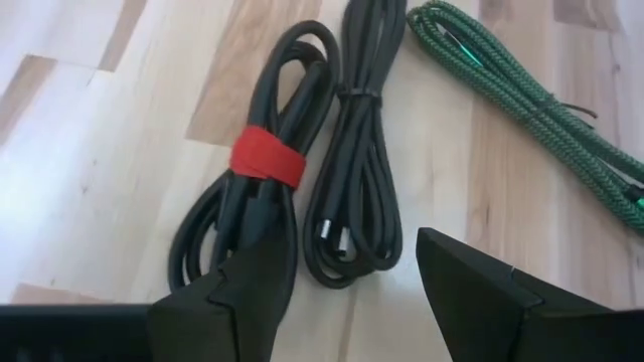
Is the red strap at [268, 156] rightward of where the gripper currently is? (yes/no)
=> no
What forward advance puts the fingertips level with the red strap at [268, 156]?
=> 0.9 inches
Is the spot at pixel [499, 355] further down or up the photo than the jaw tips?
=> down
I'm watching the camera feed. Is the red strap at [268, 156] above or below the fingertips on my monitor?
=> above
